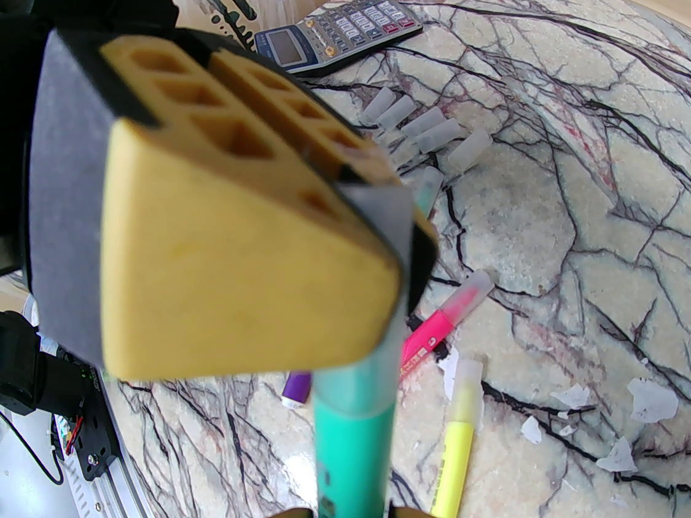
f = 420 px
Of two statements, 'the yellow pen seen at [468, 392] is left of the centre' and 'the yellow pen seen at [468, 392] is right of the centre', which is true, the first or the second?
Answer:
the second
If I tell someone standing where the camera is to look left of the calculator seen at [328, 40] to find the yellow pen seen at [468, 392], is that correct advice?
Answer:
no
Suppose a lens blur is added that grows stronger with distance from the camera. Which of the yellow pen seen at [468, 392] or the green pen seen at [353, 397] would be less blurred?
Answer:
the green pen
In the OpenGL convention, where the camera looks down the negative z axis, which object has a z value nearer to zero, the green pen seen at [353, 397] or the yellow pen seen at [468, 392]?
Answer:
the green pen
